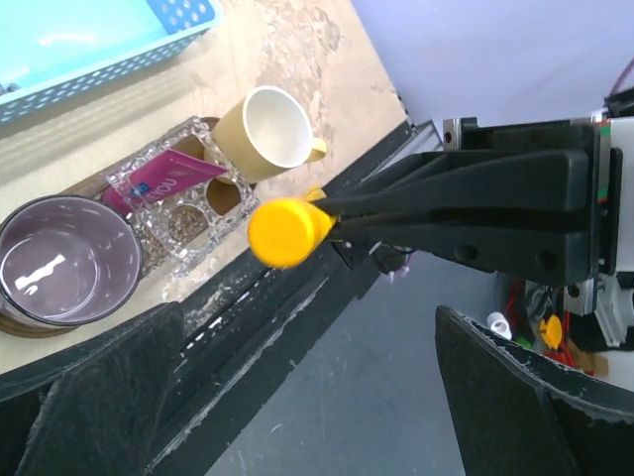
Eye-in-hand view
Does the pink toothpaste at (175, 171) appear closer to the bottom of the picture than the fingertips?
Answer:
No.
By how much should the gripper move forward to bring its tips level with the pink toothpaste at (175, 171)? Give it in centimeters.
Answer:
About 15.1cm, forward only.
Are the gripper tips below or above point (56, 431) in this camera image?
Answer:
The gripper tips appear above point (56, 431) in the camera image.
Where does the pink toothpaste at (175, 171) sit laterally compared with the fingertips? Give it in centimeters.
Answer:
About 9.8cm to the left, I think.
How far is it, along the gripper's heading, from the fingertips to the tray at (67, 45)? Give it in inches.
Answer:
13.1in or so.
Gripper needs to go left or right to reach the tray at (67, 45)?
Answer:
My answer: left.
